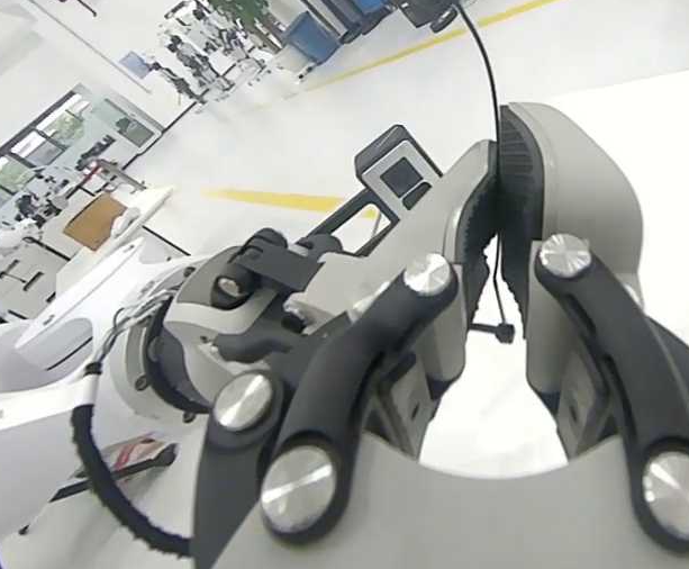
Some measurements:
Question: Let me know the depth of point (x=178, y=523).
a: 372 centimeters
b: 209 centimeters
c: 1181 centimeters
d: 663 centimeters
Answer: b

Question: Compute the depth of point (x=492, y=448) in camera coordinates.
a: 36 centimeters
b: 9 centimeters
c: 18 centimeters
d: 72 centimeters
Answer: a

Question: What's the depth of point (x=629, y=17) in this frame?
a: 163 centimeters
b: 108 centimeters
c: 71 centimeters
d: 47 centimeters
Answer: a

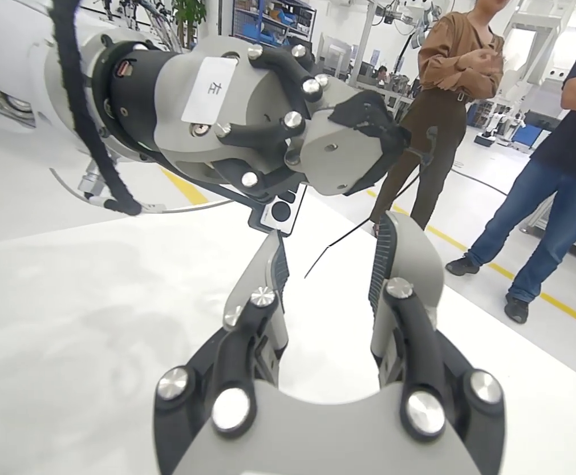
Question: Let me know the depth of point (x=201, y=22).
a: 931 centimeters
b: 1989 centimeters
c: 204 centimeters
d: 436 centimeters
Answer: d

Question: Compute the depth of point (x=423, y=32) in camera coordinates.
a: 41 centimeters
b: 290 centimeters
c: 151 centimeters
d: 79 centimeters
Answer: b

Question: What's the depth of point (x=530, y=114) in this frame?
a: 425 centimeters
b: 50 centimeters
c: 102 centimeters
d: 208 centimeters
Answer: a

